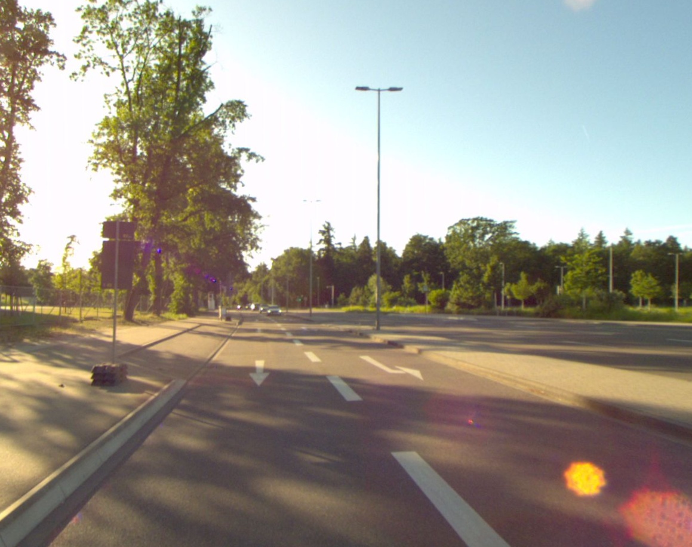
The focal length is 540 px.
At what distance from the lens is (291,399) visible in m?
9.36

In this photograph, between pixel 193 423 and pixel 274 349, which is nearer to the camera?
pixel 193 423

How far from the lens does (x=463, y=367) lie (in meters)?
12.5

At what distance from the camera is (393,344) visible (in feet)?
62.9

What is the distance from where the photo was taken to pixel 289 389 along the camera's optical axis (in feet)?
34.3

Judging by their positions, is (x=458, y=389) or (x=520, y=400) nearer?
(x=520, y=400)

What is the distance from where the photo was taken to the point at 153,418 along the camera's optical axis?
25.2 feet

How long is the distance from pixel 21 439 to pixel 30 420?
44.6 inches

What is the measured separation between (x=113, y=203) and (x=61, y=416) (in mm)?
31664

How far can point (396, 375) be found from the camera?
1212cm

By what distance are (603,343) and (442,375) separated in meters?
10.8

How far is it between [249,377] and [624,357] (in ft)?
33.3

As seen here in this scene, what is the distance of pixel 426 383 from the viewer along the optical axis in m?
10.9

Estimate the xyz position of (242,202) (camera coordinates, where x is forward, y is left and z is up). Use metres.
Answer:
(44.84, 8.95, 5.81)

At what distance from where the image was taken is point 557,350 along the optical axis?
17.9m

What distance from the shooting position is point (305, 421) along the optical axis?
25.2 feet

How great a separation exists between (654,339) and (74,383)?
20.3 metres

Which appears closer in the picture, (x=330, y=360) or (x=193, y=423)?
(x=193, y=423)

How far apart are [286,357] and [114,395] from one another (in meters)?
8.15

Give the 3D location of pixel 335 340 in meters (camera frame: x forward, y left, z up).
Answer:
(23.20, 0.63, -2.87)

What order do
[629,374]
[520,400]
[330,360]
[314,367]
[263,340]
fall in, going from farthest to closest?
[263,340] > [330,360] > [314,367] > [629,374] > [520,400]

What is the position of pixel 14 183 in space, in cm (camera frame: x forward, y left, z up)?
(2666, 1750, 475)

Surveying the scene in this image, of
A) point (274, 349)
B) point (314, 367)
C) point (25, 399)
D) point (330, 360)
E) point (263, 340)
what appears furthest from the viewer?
point (263, 340)
